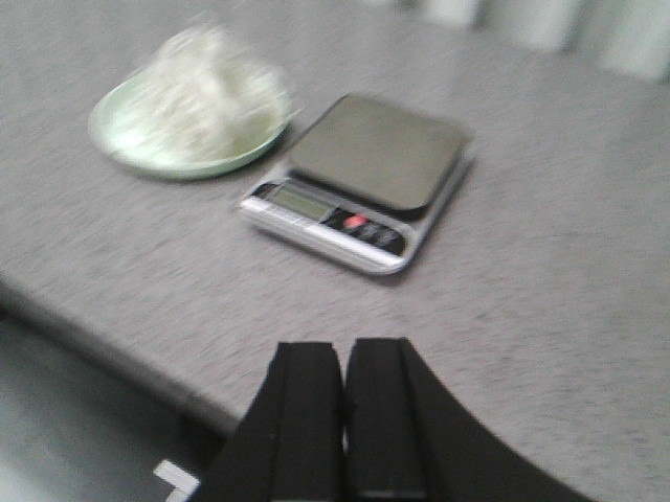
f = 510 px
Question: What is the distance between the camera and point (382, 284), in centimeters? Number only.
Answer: 40

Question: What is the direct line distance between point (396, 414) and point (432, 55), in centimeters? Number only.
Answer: 68

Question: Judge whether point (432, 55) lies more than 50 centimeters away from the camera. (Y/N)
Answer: Y

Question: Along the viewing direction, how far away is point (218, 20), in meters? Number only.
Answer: 0.72

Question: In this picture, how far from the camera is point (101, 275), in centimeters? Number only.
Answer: 39

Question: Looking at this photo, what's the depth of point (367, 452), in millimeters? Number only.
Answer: 78

